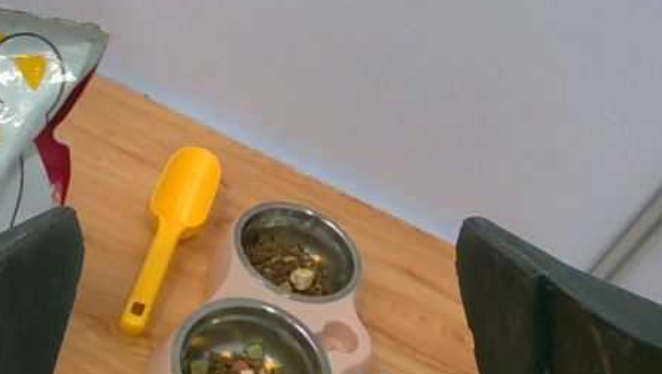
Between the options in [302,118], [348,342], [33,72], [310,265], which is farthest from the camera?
[302,118]

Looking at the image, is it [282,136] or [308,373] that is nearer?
[308,373]

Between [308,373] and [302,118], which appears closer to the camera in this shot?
[308,373]

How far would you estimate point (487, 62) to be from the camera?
0.718m

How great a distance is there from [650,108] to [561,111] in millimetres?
91

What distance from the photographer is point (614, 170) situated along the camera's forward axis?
747mm

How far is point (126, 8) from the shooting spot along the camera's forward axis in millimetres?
787

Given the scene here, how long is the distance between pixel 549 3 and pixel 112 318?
537mm

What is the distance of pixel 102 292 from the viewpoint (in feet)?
1.875

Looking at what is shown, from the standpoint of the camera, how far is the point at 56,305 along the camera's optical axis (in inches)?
5.16

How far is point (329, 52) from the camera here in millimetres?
756

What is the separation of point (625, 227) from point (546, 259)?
0.741m

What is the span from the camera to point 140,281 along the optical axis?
1.839 feet

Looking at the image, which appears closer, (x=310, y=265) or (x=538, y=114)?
(x=310, y=265)

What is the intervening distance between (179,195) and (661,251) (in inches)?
20.71

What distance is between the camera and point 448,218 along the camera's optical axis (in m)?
0.832

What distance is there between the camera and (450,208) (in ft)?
2.709

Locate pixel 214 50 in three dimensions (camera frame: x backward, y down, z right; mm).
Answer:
(-790, -174, -149)

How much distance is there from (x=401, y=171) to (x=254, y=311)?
1.065 feet

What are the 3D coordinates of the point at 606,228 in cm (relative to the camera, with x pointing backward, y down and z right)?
(-78.9, 4.9, 33.2)

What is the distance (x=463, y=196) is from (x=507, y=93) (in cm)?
14.8

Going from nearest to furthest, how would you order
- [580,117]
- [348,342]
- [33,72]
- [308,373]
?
[33,72], [308,373], [348,342], [580,117]

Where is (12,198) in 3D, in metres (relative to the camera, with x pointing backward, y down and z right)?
(-0.377, 0.007, -0.195)
